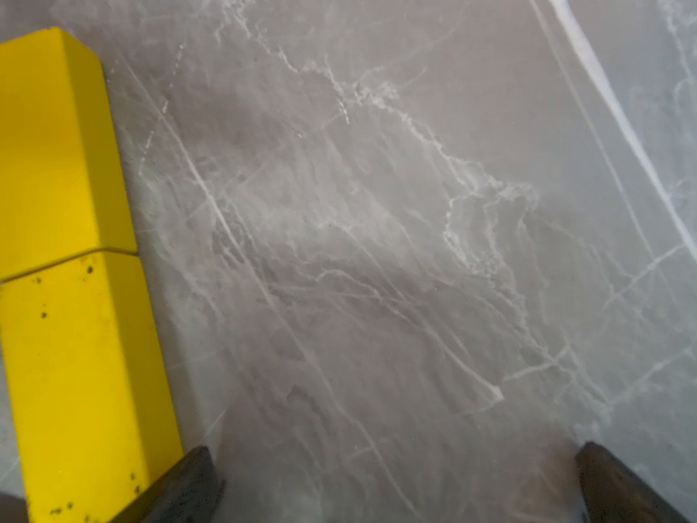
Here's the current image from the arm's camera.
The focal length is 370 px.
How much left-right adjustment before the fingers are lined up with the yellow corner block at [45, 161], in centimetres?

9.5 to the left

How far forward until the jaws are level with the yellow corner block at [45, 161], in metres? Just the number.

0.036

